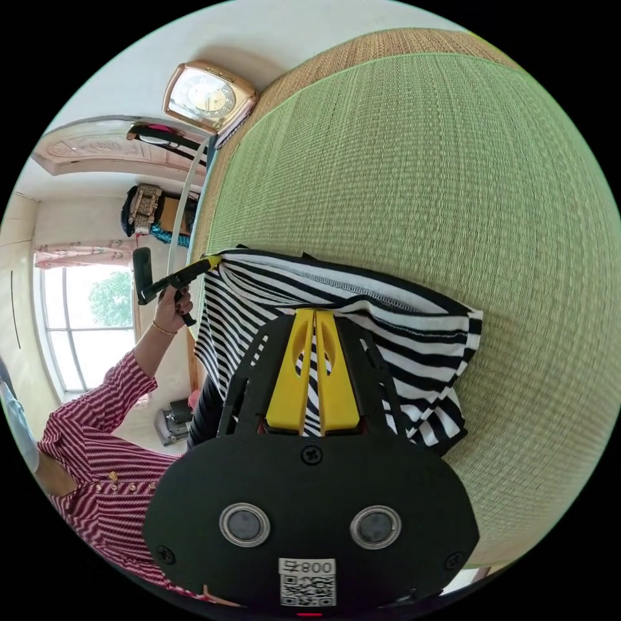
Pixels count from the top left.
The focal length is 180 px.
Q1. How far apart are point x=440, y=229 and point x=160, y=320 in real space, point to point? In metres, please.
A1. About 0.447 metres

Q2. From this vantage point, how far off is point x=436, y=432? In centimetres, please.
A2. About 8.5 centimetres

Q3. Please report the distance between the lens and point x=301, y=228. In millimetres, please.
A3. About 193 millimetres

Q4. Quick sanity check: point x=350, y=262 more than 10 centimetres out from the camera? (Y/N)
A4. Y

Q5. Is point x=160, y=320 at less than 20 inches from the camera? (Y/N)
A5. Y

